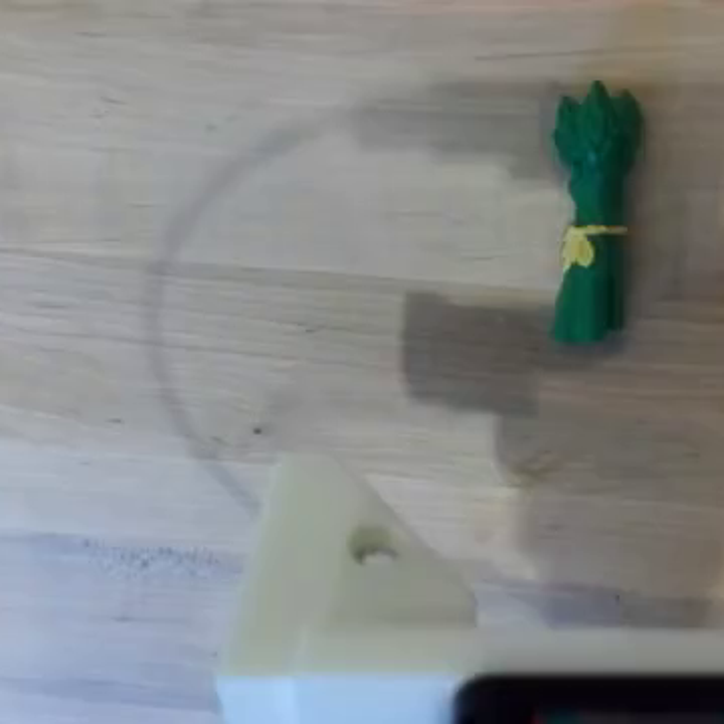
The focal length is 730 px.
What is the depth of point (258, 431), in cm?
33.9
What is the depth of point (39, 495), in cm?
35.5
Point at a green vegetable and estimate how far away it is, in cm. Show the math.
Position in the image: (592, 218)
Endpoints: (597, 81), (597, 342)
Span in the image = 342 − 81 = 261 px
Actual span ≈ 10.0 cm
Distance from the camera = focal length × actual span / span in the image = 730 × 10.0 / 261 = 28.0 cm
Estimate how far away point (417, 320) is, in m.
0.322
